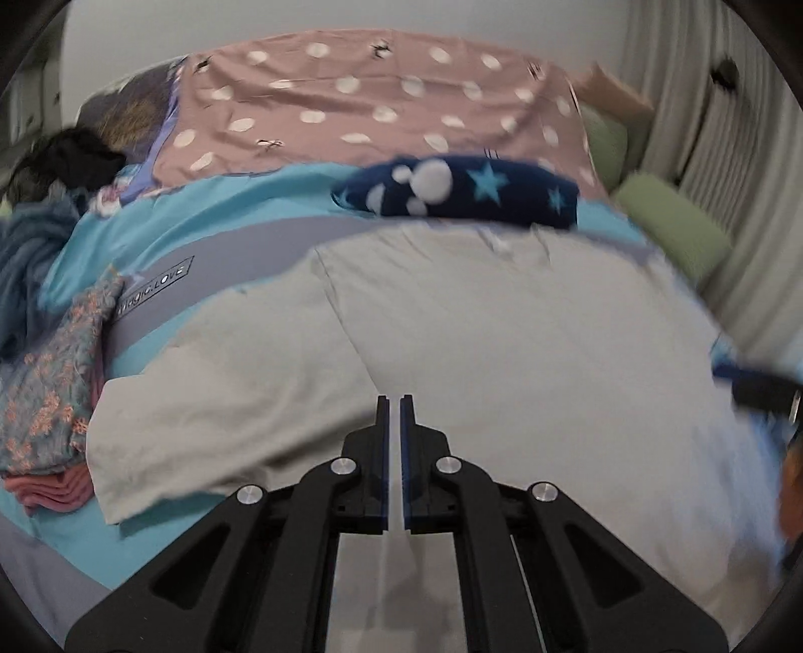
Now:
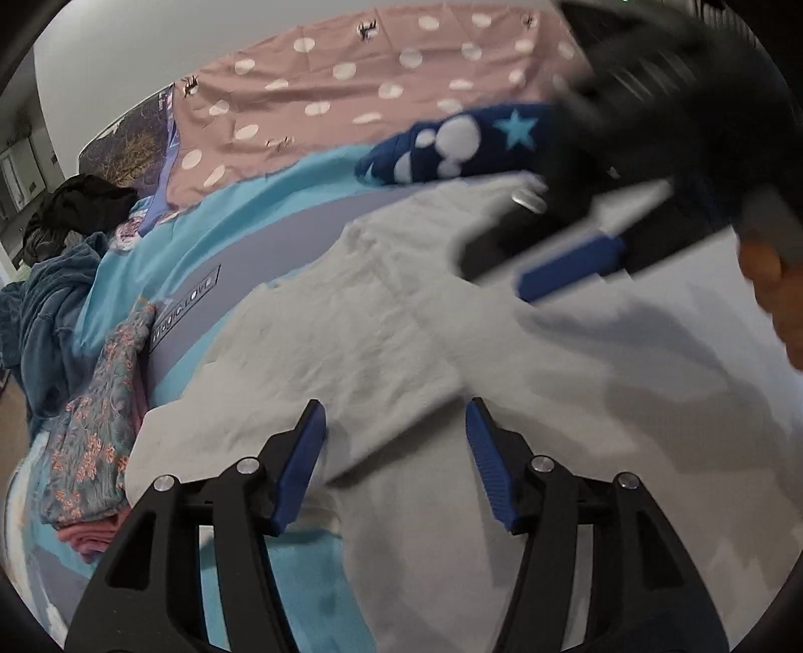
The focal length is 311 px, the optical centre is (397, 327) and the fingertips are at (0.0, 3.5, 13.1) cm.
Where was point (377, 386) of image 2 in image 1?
[312, 392]
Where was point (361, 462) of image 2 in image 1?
[291, 450]
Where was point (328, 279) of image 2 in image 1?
[289, 295]
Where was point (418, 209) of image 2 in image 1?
[378, 246]
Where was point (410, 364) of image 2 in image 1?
[340, 380]
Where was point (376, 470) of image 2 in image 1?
[302, 458]
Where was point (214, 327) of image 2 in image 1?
[181, 314]
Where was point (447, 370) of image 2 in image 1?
[368, 389]
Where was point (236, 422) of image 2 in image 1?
[193, 405]
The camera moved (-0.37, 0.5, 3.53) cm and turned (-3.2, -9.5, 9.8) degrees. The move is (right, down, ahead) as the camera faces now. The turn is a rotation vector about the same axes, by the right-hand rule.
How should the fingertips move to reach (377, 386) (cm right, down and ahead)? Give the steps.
In image 1: (312, 392)
Lens distortion: small
Corrected for the turn = (312, 392) rotated by (3.2, 9.5, -9.8) degrees = (376, 381)
Disparity in y = 381 − 386 = -5 px, too small to triangulate
Depth ≈ 13.2 cm
Right of the camera = (x − centre x) × depth / focal length = (377 − 397) × 13.2 / 311 = -0.8 cm
Down from the camera = (y − centre y) × depth / focal length = (386 − 327) × 13.2 / 311 = 2.5 cm
Offset = (right, down, depth) − fingertips = (-0.8, 2.5, 13.2) − (0.0, 3.5, 13.1) = (-0.8, -1.0, 0.1) cm
Between the fingers? yes
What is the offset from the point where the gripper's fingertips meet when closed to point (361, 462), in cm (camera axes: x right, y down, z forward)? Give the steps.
In image 1: (291, 450)
Lens distortion: too large to triangulate
Depth ≈ 11.5 cm
Right of the camera ≈ -1.4 cm
Down from the camera ≈ 5.4 cm
Offset = (right, down, depth) − fingertips = (-1.4, 5.4, 11.5) − (0.0, 3.5, 13.1) = (-1.4, 1.9, -1.6) cm
Between the fingers? maybe
